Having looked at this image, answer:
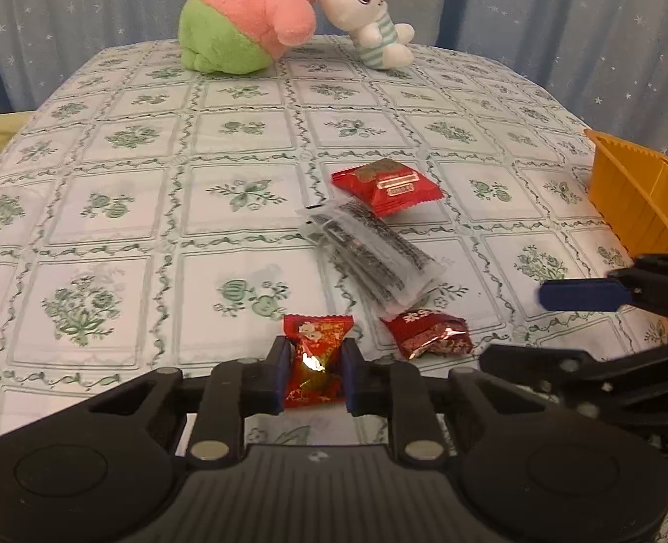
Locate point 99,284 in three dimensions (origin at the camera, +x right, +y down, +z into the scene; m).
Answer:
(-0.134, 0.009, 0.181)

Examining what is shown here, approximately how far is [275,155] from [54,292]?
19.1 centimetres

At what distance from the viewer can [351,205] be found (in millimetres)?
222

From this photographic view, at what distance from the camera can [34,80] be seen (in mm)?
679

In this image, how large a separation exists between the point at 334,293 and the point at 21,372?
0.597ft

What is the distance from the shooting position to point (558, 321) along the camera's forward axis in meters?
0.209

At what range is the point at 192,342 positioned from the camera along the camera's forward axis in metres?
0.170

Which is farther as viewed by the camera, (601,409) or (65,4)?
(65,4)

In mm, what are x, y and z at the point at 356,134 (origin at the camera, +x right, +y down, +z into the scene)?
(21, -122, 312)

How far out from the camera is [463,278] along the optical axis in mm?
222

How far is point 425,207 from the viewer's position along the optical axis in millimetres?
263

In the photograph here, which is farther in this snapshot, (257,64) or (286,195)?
(257,64)

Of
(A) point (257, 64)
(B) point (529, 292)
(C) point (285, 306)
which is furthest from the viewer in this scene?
(A) point (257, 64)

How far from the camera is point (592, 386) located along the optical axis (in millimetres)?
110

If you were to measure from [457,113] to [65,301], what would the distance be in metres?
0.411

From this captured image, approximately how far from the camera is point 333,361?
0.145 meters

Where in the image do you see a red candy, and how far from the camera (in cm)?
(315,363), 14.3 cm

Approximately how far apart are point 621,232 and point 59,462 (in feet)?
1.334
